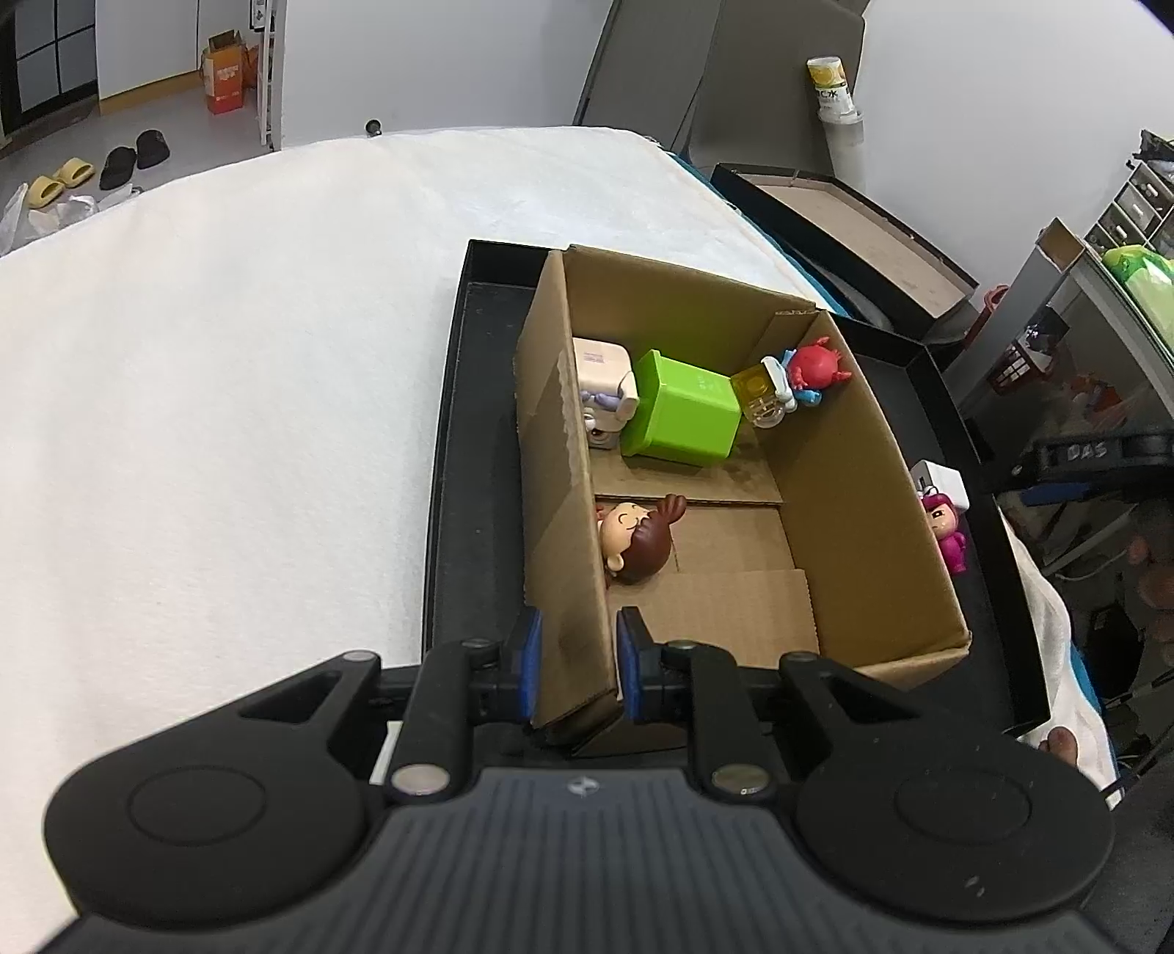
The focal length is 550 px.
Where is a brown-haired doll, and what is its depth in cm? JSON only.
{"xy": [633, 534], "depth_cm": 23.4}
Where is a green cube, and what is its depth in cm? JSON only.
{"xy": [687, 419], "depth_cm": 26.8}
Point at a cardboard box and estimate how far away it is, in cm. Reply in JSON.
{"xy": [805, 541], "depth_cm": 28.4}
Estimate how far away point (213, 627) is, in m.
0.200
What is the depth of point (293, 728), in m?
0.066
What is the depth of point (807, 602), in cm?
27.2
